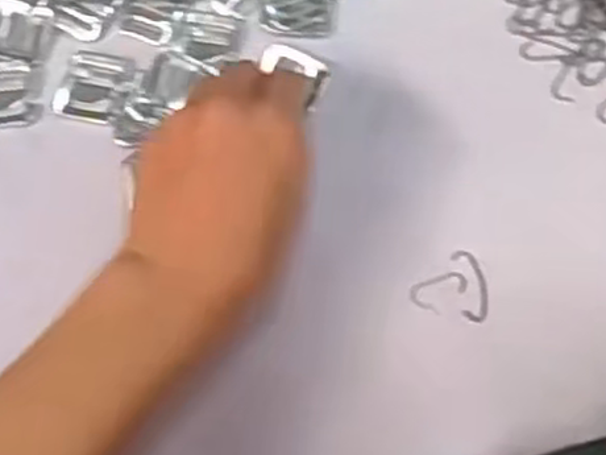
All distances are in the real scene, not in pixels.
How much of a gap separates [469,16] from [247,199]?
0.19m

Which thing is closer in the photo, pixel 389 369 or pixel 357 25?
pixel 389 369

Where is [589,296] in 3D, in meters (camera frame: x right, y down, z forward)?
(0.130, 0.031, 0.410)

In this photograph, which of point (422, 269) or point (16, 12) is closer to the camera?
point (422, 269)

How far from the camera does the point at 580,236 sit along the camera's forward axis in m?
0.42

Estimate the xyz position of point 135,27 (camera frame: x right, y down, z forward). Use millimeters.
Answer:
(-84, -100, 460)

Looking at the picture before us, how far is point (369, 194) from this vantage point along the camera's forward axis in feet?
1.41

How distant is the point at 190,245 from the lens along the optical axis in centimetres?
32.7

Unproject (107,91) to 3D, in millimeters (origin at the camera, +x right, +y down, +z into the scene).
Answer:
(-94, -65, 444)

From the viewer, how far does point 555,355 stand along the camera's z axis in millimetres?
402

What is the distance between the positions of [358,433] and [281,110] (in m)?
0.14

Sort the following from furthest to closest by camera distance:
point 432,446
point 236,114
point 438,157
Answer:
1. point 438,157
2. point 432,446
3. point 236,114

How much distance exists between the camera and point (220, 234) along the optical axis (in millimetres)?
332

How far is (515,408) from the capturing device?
0.40 meters

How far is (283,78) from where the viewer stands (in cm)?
36.0

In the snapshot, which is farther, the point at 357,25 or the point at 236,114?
the point at 357,25

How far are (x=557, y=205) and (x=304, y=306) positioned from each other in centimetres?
12.9

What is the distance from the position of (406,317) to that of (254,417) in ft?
0.26

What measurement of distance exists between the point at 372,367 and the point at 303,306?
0.04 m

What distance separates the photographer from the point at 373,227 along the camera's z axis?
0.42 m

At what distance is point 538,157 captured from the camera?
43.4cm

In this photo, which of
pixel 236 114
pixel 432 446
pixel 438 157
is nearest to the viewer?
pixel 236 114

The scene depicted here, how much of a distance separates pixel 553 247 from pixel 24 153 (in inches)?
9.98
